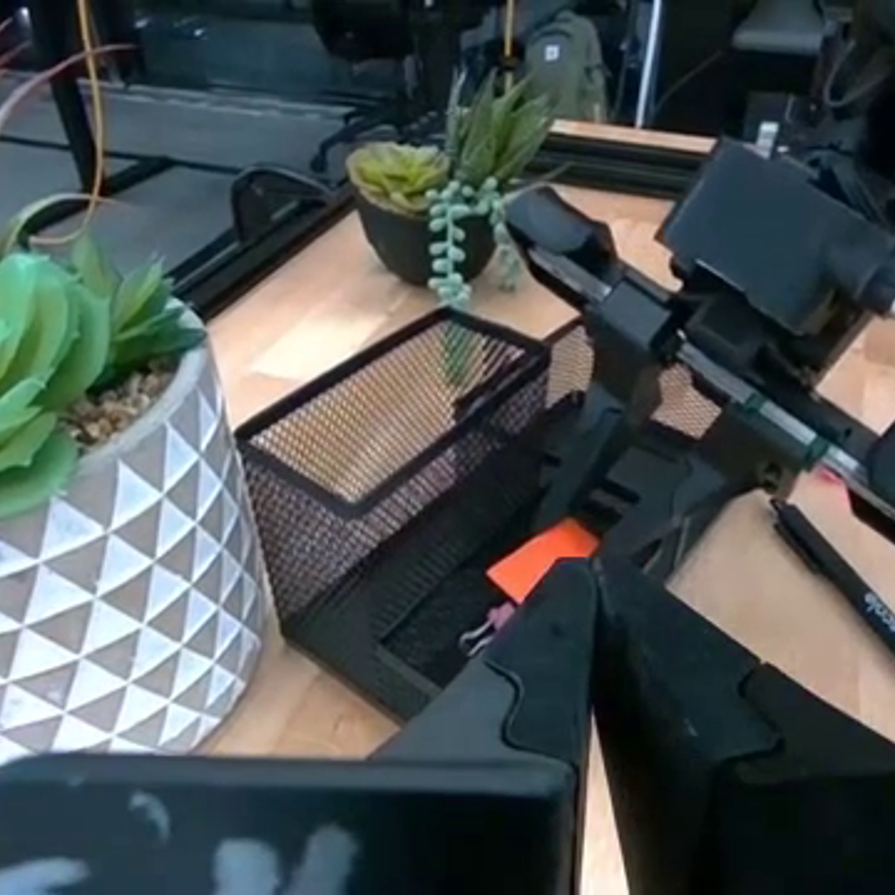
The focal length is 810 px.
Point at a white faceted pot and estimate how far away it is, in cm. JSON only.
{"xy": [50, 630], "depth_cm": 20.3}
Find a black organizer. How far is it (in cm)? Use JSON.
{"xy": [431, 476], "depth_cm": 24.9}
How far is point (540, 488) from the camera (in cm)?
32.9
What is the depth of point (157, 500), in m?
0.210
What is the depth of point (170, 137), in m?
3.146
